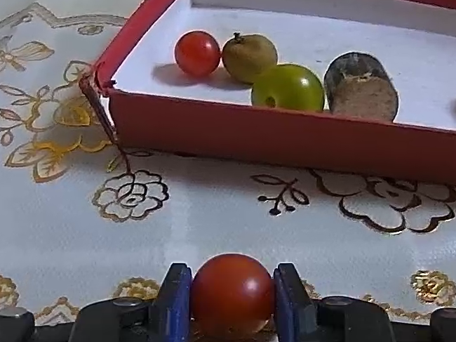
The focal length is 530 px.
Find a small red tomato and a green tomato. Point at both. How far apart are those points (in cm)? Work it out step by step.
Small red tomato: pixel (234, 290), depth ≈ 13.7 cm
Green tomato: pixel (292, 87), depth ≈ 24.0 cm
Difference in the image plane ≈ 7.2 cm
Depth difference = 24.0 − 13.7 = 10.3 cm
Straight-line distance = √(difference in the image plane² + depth difference²) = √(7.2² + 10.3²) = 12.6 cm
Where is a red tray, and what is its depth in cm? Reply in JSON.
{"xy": [433, 39], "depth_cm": 36.4}
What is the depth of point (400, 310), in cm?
17.5
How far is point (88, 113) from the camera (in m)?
0.27
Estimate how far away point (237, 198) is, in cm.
22.0
